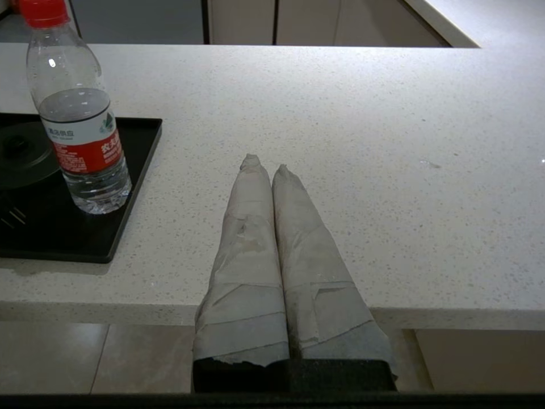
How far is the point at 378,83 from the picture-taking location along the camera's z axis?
2.160ft

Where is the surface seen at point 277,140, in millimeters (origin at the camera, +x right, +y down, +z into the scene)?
(5, -90, 514)

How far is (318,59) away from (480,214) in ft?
1.413

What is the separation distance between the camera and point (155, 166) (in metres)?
0.458

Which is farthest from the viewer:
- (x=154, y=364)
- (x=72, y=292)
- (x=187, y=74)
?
(x=154, y=364)

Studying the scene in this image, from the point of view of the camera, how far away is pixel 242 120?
54.6cm

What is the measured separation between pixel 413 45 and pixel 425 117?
2.475 ft

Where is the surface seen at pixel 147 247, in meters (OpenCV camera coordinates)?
(-0.127, 0.044, 0.363)

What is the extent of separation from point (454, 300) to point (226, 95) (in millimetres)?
438

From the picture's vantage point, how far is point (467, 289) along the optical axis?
0.359m

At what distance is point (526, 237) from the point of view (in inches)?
16.18

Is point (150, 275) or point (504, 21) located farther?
point (504, 21)

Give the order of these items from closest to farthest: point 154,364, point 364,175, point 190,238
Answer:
point 190,238
point 364,175
point 154,364

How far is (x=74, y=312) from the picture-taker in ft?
1.046

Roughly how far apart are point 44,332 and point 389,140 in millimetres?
1153

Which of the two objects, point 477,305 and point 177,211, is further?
point 177,211

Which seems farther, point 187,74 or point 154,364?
point 154,364

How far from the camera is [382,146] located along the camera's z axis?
0.517 m

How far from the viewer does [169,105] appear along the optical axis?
56.5cm

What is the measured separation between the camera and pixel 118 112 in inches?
21.48

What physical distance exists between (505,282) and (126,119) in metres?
0.495

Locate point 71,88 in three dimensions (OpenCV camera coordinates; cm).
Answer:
(-17.1, -9.9, 29.6)

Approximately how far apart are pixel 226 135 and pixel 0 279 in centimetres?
32.1
